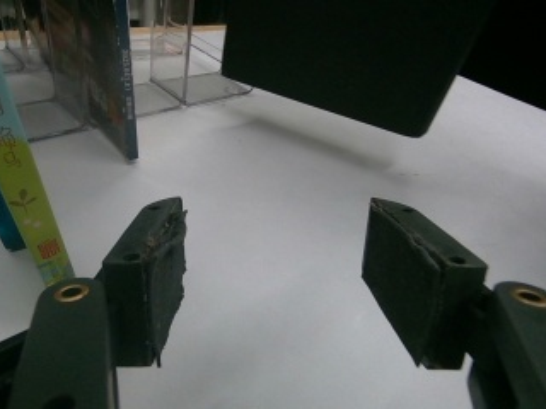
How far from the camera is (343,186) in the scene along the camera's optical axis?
238 millimetres

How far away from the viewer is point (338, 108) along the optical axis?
0.258 metres

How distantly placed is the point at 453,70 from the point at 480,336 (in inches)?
7.71

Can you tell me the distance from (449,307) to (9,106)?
101 mm

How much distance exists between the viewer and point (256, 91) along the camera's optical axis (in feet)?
1.054

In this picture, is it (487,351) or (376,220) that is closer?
(487,351)

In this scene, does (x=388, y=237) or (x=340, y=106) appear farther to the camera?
(x=340, y=106)

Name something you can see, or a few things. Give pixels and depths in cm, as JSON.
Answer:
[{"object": "white table", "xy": [287, 171], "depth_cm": 23.9}, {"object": "book", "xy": [347, 58], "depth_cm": 24.1}]

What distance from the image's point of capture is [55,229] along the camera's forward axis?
0.337 ft

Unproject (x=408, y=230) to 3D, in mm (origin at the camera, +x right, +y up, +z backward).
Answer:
(29, -6, -84)

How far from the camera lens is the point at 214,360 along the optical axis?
0.137m

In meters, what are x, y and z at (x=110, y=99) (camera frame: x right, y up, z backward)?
(-0.089, 0.057, -0.194)

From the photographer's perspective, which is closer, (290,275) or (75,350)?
(75,350)

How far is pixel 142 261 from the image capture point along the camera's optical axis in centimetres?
6.6

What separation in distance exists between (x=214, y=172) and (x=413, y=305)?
0.162 metres

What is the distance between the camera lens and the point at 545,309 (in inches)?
2.52

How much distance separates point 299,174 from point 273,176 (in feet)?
0.059

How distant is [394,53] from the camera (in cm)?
22.9
